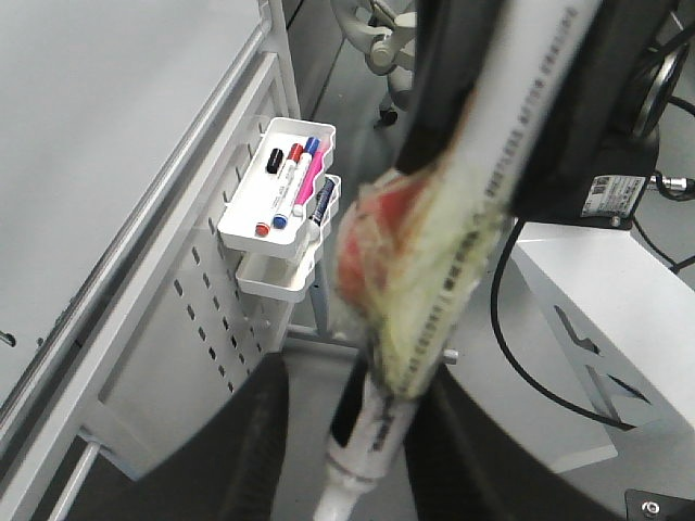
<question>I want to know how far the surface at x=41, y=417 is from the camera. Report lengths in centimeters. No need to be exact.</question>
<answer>35</answer>
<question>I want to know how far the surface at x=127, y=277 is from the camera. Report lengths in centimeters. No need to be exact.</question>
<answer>42</answer>
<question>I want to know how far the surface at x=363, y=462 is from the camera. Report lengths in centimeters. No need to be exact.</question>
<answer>10</answer>
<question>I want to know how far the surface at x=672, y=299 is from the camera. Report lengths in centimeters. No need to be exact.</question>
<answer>45</answer>
